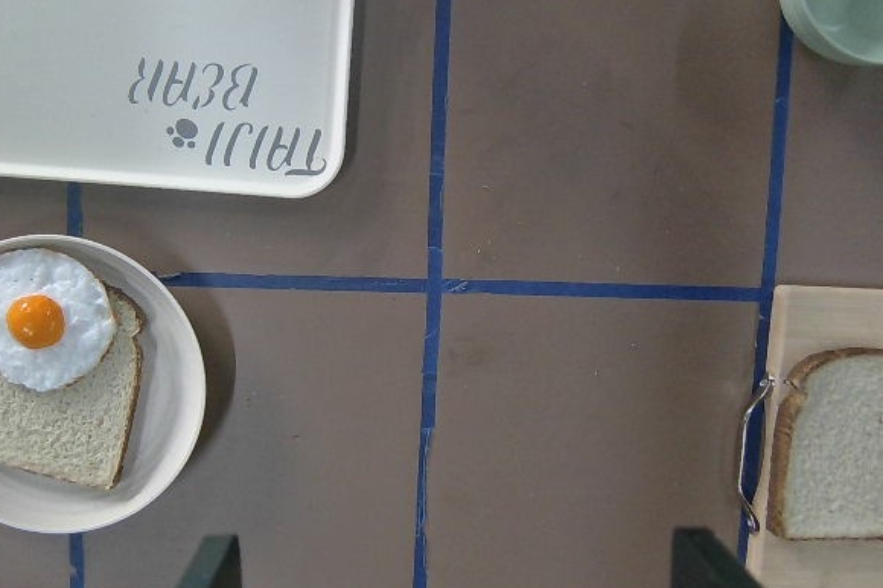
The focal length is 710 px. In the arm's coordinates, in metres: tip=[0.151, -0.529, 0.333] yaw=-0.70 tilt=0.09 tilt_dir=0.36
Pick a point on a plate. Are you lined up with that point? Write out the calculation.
Plate: at (35, 503)
Spot straight below the gripper: (398, 357)
Error right in the image: about -0.245 m
Error up in the image: about -0.090 m
Image right, in the arm's axes = (cos(yaw), sin(yaw)) = (cos(-0.70), sin(-0.70)) = (0.765, -0.644)
Image up, in the arm's axes = (-sin(yaw), cos(yaw)) = (0.644, 0.765)
Move = error right * image right + error up * image up = -0.245 * (0.765, -0.644) + (-0.090) * (0.644, 0.765) = (-0.245, 0.089) m
Target = tip + move = (0.151, -0.529) + (-0.245, 0.089) = (-0.094, -0.440) m
Distance to move = sqrt((-0.245)^2 + 0.089^2) = 0.261 m
Lined up (within 0.02 m)? 0.261 >= 0.02, so no
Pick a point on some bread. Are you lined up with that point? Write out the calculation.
Bread: at (827, 444)
Spot straight below the gripper: (398, 357)
Error right in the image: about 0.294 m
Error up in the image: about -0.065 m
Image right, in the arm's axes = (cos(yaw), sin(yaw)) = (cos(-0.70), sin(-0.70)) = (0.765, -0.644)
Image up, in the arm's axes = (-sin(yaw), cos(yaw)) = (0.644, 0.765)
Move = error right * image right + error up * image up = 0.294 * (0.765, -0.644) + (-0.065) * (0.644, 0.765) = (0.183, -0.239) m
Target = tip + move = (0.151, -0.529) + (0.183, -0.239) = (0.334, -0.768) m
Distance to move = sqrt(0.183^2 + (-0.239)^2) = 0.301 m
Lined up (within 0.02 m)? 0.301 >= 0.02, so no
